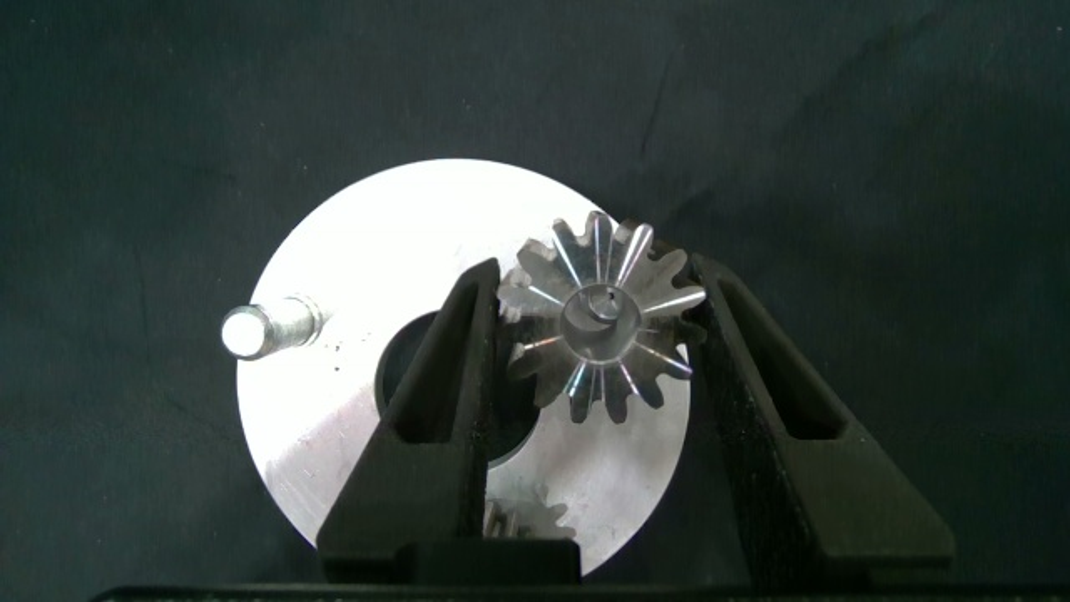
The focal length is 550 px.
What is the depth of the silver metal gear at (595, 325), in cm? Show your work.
Actual span ≈ 4.0 cm
Endpoints: (578, 422), (613, 228)
Span in the image = √((613 - 578)² + (422 - 228)²) = 197 px
Depth = focal length × actual span / span in the image = 550 × 4.0 / 197 = 11.2 cm
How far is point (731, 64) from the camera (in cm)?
15.2
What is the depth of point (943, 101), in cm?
15.0
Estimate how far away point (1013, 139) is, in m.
0.150
